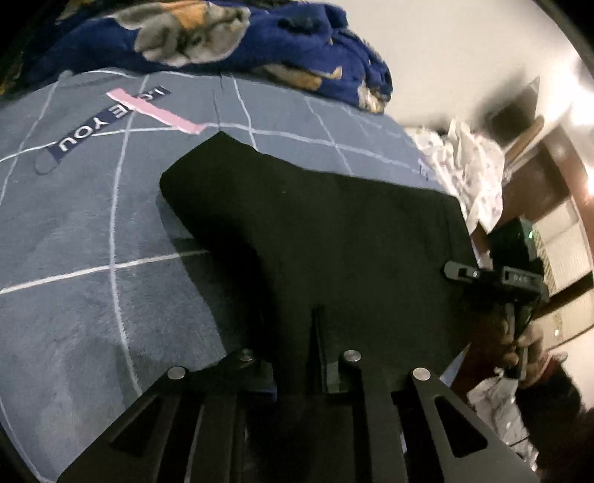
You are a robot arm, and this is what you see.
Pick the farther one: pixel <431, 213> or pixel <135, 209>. pixel <431, 213>
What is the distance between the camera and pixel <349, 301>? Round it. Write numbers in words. fifteen centimetres
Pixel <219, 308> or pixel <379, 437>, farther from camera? pixel <219, 308>
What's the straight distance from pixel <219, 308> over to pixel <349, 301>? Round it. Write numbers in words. nine centimetres
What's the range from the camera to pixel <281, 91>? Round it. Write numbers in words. twenty-eight centimetres
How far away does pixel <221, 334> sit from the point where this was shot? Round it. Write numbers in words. twelve centimetres
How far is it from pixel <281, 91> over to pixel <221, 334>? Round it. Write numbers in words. thirty-three centimetres
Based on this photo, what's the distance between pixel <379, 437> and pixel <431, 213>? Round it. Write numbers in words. twenty-three centimetres
